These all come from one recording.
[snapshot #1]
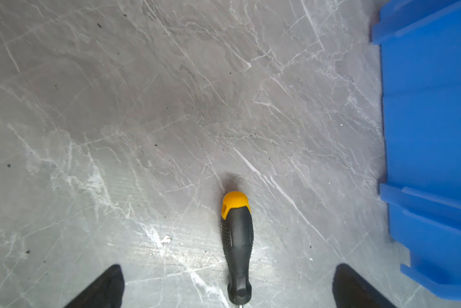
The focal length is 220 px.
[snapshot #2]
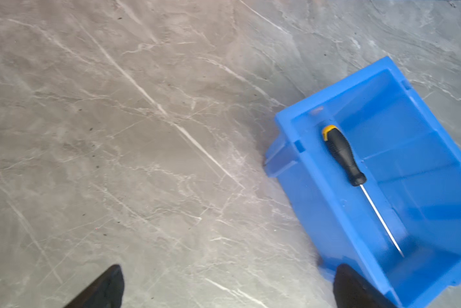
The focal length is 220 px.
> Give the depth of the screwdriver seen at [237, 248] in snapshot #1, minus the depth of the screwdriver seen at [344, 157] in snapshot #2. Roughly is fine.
-0.13 meters.
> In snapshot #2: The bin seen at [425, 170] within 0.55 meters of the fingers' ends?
Yep.
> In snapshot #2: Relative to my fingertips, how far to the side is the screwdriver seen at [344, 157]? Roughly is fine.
Right: 0.16 meters.
